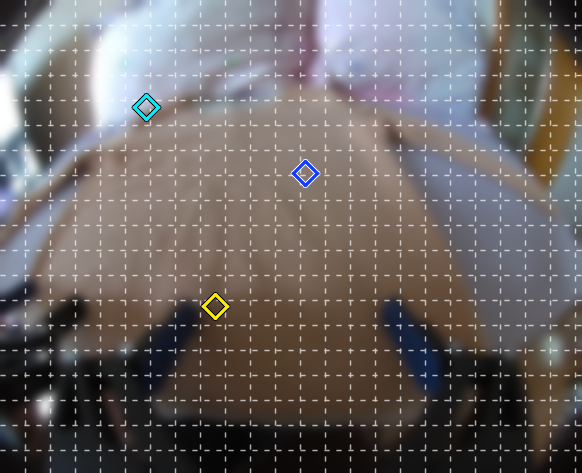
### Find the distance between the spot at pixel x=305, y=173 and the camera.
Depth: 19.0cm.

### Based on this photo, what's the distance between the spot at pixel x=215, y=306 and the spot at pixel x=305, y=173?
Somewhere around 13.2cm.

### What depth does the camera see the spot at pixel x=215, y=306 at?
Roughly 11.5cm.

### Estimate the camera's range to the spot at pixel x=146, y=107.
Maybe 33.7cm.

